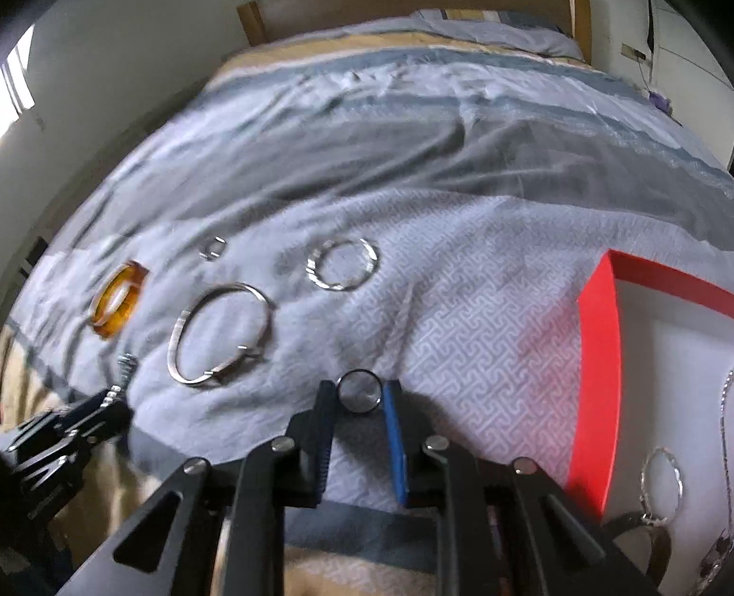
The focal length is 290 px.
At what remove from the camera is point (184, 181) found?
29.8cm

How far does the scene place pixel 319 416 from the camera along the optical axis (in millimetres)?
92

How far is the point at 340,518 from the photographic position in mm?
87

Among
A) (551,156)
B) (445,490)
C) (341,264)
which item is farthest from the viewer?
(551,156)

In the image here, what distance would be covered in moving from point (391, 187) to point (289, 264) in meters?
0.089

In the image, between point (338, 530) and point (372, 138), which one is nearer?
point (338, 530)

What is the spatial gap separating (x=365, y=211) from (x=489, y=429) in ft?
0.474

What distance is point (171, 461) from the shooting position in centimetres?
10.6

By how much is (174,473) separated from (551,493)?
0.101 meters

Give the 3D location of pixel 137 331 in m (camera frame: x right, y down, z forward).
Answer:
(-0.167, 0.022, 0.164)

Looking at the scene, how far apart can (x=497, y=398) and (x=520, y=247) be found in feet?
0.284

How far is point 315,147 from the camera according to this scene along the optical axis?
259 mm

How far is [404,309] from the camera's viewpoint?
0.138 m

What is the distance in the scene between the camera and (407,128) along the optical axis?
0.256 meters

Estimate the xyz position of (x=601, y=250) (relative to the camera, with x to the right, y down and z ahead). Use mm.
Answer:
(143, -31, 134)

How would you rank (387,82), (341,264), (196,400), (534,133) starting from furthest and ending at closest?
1. (387,82)
2. (534,133)
3. (341,264)
4. (196,400)

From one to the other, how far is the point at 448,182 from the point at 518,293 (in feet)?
0.324

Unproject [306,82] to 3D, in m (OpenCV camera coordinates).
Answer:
(-0.132, -0.492, 0.518)

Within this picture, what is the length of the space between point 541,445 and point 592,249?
0.395 ft

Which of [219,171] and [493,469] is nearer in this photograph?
[493,469]

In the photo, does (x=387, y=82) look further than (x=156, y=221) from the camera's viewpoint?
Yes

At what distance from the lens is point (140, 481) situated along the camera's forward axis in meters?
0.100

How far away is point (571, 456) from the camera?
0.083 meters
